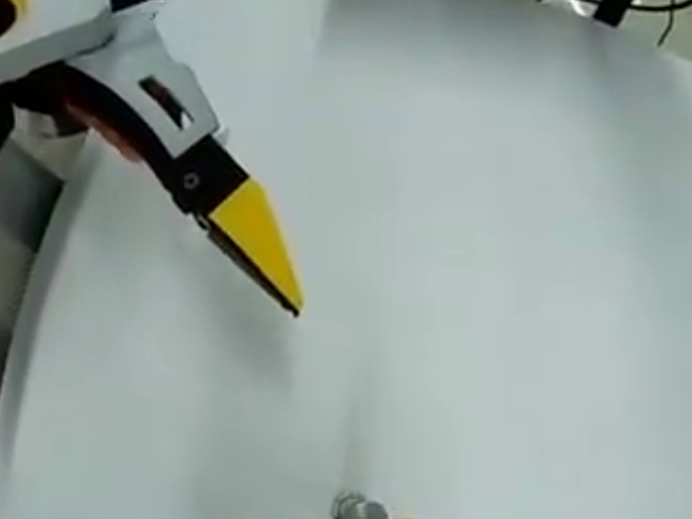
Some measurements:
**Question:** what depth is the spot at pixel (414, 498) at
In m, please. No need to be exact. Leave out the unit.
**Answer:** 0.18

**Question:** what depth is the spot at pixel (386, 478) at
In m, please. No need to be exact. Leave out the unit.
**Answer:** 0.19

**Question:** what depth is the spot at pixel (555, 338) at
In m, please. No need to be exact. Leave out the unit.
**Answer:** 0.22

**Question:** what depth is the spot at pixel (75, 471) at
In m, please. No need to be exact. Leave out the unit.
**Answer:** 0.18

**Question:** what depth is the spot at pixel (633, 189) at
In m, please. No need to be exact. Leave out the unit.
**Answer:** 0.28

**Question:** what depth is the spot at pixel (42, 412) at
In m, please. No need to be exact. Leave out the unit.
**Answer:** 0.19

